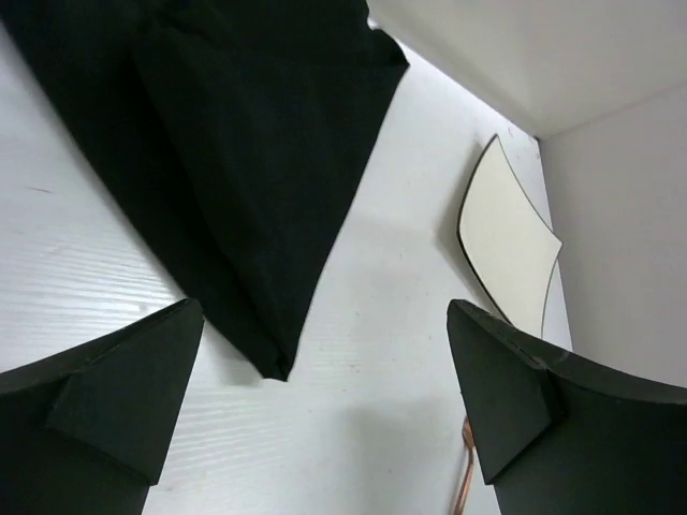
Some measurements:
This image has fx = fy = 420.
What's the depth of point (46,427) in this frame, in m? roughly 0.070 m
Tell me how far it is between point (426,438) and point (292,440). Measure in m. roughly 0.148 m
How far away from the viewer does point (193,447) sit, in m? roughly 0.244 m
